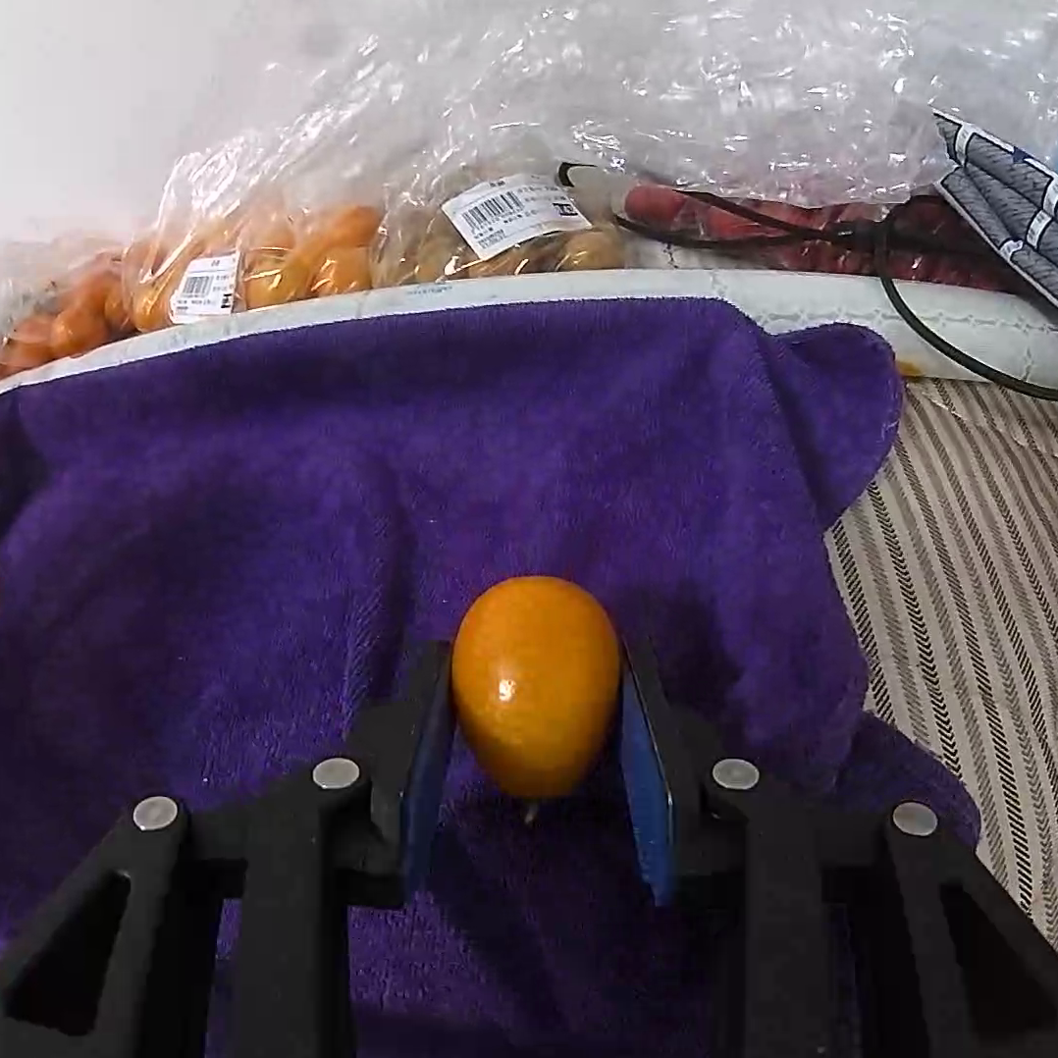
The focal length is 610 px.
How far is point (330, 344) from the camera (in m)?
0.189
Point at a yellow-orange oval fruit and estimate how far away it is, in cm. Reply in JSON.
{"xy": [536, 656], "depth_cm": 10.0}
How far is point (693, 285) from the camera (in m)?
0.180
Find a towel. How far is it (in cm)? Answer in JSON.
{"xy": [226, 536], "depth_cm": 17.5}
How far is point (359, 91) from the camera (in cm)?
25.3
